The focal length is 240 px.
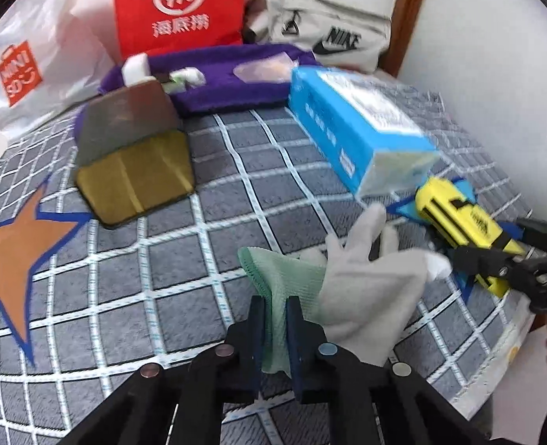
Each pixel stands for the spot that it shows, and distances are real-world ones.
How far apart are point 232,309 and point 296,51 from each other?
43.6cm

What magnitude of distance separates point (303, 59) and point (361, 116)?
26.2cm

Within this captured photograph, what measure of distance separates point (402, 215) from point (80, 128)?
27.8cm

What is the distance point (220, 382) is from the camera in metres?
0.060

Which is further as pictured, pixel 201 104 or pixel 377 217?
pixel 201 104

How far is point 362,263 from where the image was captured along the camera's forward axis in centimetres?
11.9

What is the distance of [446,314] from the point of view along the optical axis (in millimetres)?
140

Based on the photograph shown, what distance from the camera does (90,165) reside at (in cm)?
10.9

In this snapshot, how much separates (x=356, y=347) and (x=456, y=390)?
0.104 meters

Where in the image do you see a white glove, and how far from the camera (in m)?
[368, 284], 0.112 m

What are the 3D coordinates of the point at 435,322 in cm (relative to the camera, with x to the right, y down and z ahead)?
(12.0, 7.1, 13.6)

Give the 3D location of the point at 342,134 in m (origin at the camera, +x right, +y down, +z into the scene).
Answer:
(0.056, -0.073, 0.184)

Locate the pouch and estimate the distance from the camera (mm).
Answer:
[458,221], 134 mm

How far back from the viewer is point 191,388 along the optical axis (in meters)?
0.052

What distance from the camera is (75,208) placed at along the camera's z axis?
0.154 meters

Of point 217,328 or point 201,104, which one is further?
point 201,104

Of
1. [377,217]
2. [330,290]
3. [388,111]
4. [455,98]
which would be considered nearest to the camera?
[330,290]

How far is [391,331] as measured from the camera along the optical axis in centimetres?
10.6

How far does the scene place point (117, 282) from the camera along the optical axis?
5.08 inches
